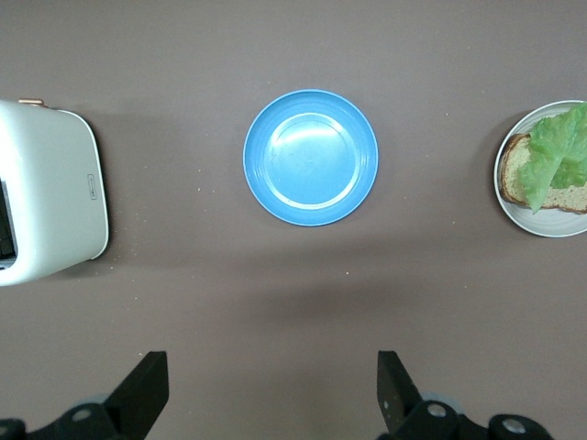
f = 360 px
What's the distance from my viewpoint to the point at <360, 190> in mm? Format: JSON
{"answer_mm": 539}
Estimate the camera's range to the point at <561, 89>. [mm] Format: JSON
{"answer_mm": 524}
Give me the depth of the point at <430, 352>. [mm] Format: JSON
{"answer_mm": 593}
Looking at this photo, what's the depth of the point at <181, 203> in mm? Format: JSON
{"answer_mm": 565}
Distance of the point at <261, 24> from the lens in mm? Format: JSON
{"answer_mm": 519}
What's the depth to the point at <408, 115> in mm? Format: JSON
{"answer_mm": 535}
